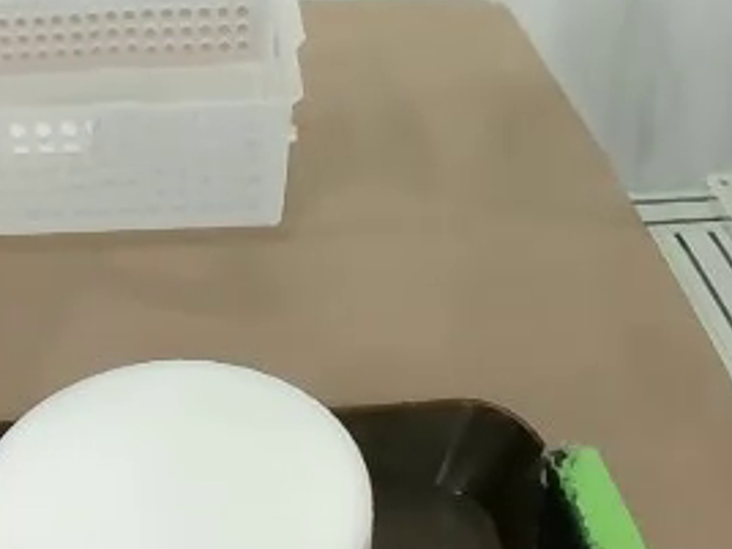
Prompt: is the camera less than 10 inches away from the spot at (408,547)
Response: no

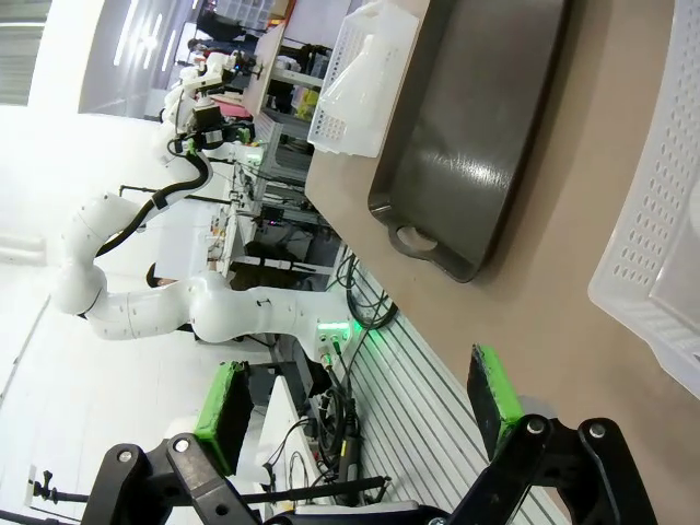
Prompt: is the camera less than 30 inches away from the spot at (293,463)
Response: no

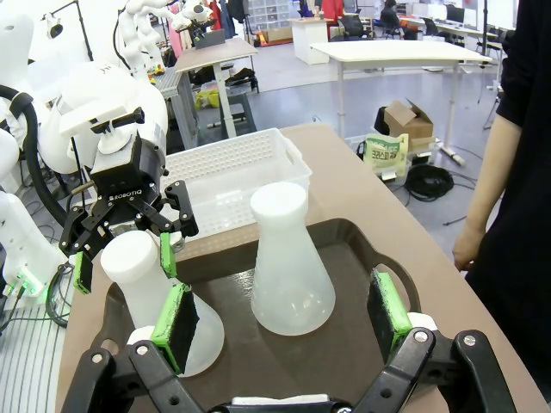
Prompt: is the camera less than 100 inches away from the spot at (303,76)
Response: no

